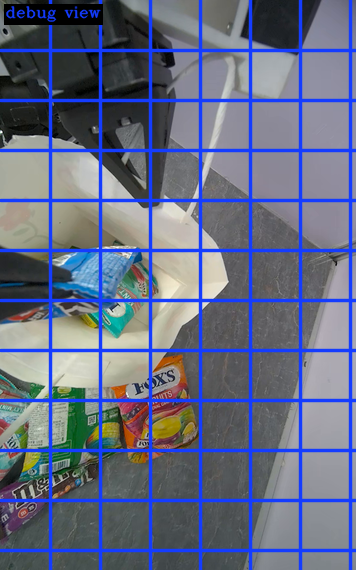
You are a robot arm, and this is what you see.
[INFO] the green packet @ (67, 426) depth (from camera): 0.333 m
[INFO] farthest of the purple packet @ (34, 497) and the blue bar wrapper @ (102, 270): the purple packet
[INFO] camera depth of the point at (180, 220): 0.200 m
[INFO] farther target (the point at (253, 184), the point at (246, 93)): the point at (253, 184)
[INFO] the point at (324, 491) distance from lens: 0.393 m
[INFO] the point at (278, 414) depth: 0.490 m
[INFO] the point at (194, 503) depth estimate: 0.399 m
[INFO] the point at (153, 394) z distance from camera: 0.390 m
